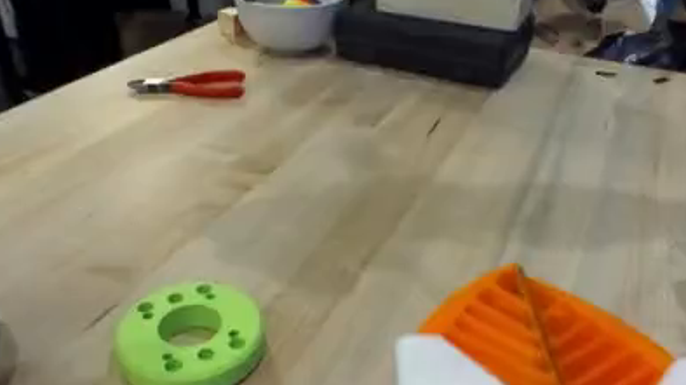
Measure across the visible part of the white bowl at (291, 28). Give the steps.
Actual span ≈ 12.3 cm
Edge pixels: (239, 14), (335, 14)
Apparent span = 335 - 239 = 96 px
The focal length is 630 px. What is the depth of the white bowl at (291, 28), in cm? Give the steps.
Depth = focal length × actual span / apparent span = 630 × 12.3 / 96 = 80.7 cm
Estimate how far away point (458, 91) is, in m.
0.776
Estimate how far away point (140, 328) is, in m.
0.381
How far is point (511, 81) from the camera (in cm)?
81.4
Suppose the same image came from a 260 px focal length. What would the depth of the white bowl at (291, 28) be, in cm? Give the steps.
Depth = focal length × actual span / apparent span = 260 × 12.3 / 96 = 33.3 cm
